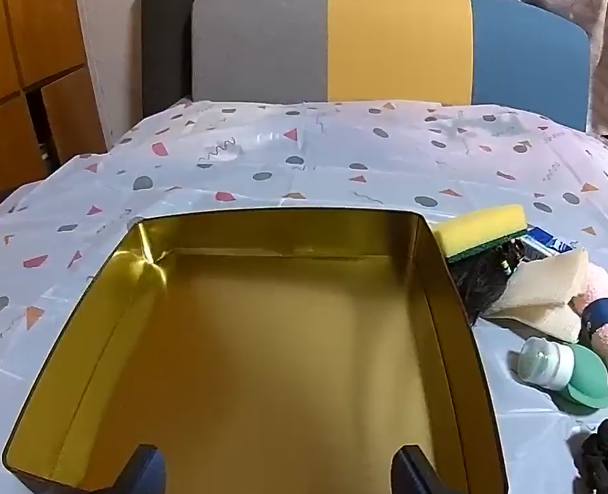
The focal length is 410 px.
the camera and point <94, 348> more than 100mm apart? yes
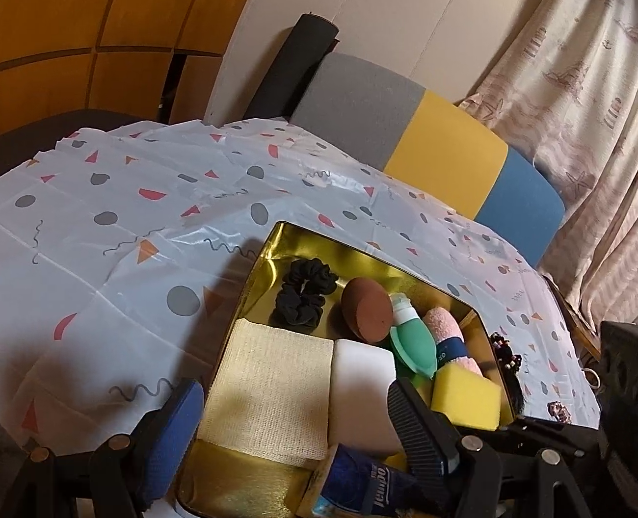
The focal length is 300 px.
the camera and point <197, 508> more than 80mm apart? yes
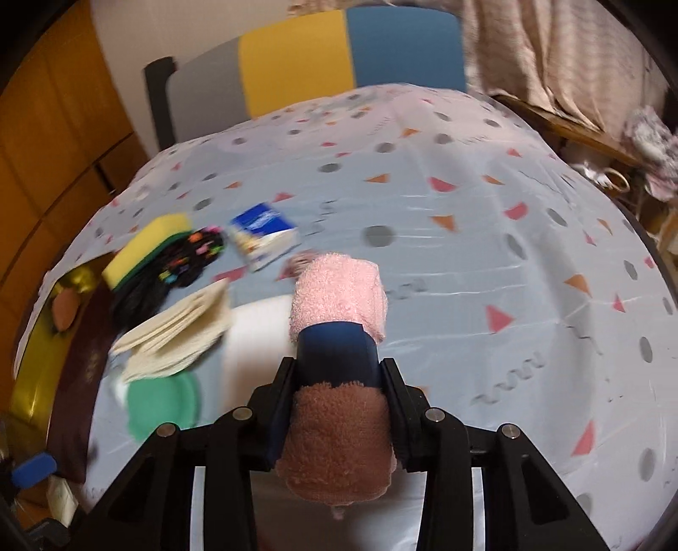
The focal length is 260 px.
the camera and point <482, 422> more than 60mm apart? yes
